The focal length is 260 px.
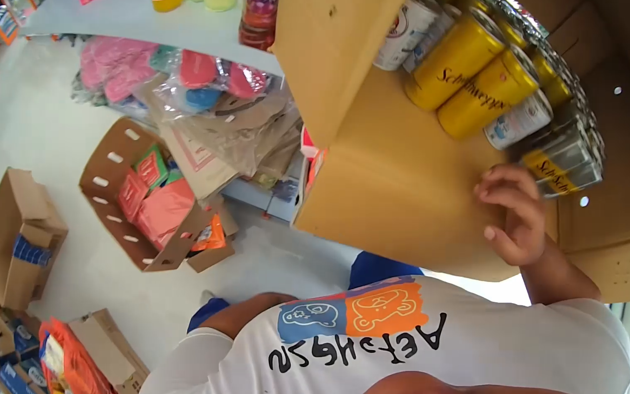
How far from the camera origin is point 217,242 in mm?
777

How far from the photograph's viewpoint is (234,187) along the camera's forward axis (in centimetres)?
90.5

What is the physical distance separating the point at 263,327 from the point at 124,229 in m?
0.682

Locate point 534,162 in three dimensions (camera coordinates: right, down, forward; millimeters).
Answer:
(291, -47, 244)

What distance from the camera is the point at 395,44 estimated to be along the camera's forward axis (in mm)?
233

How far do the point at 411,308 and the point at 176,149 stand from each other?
568mm

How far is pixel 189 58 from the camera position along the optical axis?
0.429 meters

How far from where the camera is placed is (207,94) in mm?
452

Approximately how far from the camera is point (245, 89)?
0.473m

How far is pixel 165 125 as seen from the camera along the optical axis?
0.520 meters

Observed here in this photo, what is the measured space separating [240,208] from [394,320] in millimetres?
839

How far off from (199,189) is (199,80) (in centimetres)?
23.9

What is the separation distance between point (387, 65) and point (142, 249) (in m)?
0.774

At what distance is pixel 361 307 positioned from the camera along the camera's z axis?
9.68 inches

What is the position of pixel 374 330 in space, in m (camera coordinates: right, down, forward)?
(0.055, 0.125, 0.212)

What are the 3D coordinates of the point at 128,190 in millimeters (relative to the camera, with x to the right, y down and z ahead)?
(-639, -23, 707)

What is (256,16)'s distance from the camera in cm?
21.4
